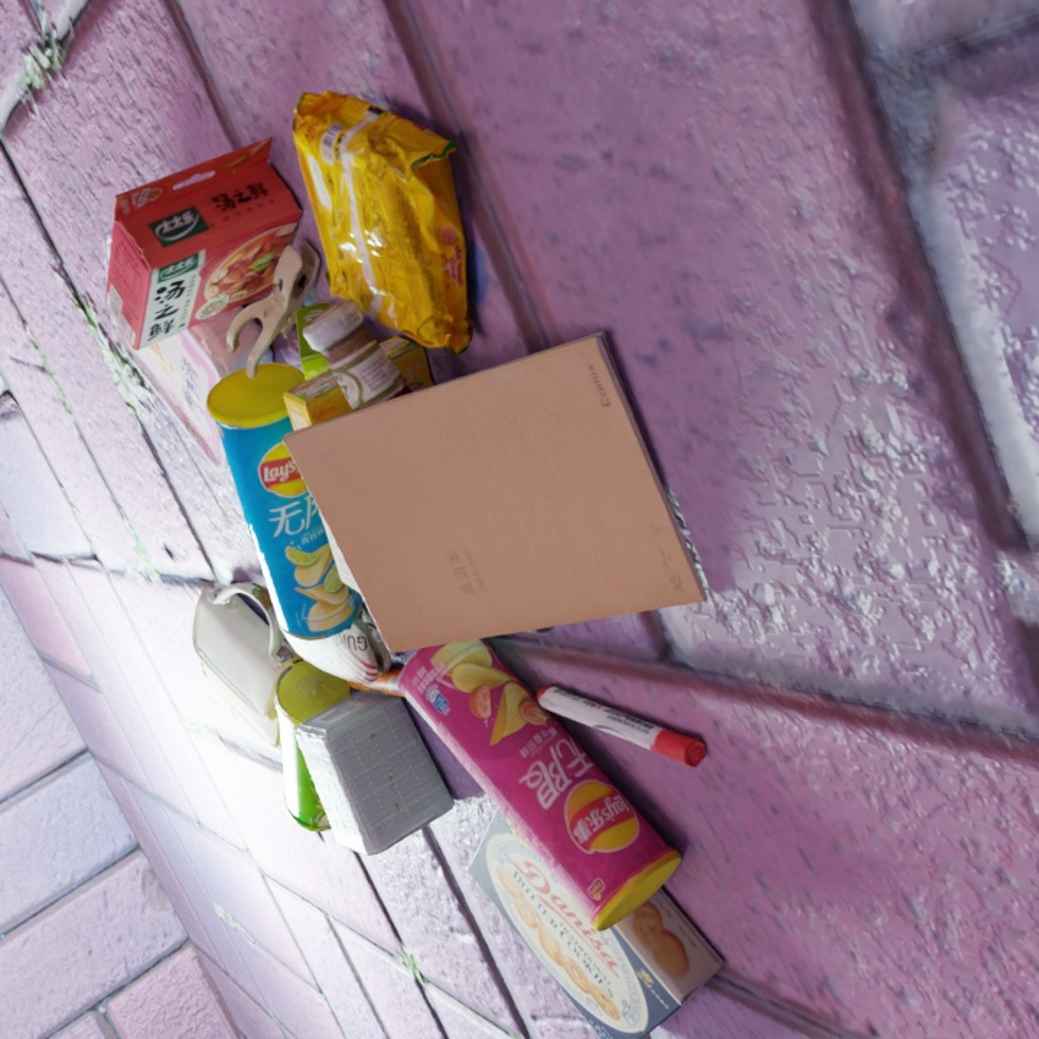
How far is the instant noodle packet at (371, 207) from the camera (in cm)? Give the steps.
Opposite edges: (303, 94), (463, 350)
Real size parallel to the image plane: about 16.3 cm
Size in the image = sqrt((463 - 303)^2 + (350 - 94)^2) = 302 px
Focal length: about 1320 px
Depth = focal length * real size / size in the image = 1320 * 16.3 / 302 = 71.2 cm
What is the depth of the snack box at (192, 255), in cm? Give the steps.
Opposite edges: (107, 288), (302, 209)
Real size parallel to the image plane: about 13.5 cm
Size in the image = sqrt((302 - 107)^2 + (288 - 209)^2) = 210 px
Depth = focal length * real size / size in the image = 1320 * 13.5 / 210 = 84.9 cm
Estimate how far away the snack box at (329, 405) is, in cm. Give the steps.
Opposite edges: (421, 347), (339, 575)
Real size parallel to the image plane: about 15.0 cm
Size in the image = sqrt((421 - 339)^2 + (575 - 347)^2) = 242 px
Depth = focal length * real size / size in the image = 1320 * 15.0 / 242 = 81.8 cm
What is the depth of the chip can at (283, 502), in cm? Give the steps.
Opposite edges: (250, 375), (317, 638)
Real size parallel to the image plane: about 19.9 cm
Size in the image = sqrt((317 - 250)^2 + (638 - 375)^2) = 271 px
Depth = focal length * real size / size in the image = 1320 * 19.9 / 271 = 96.9 cm
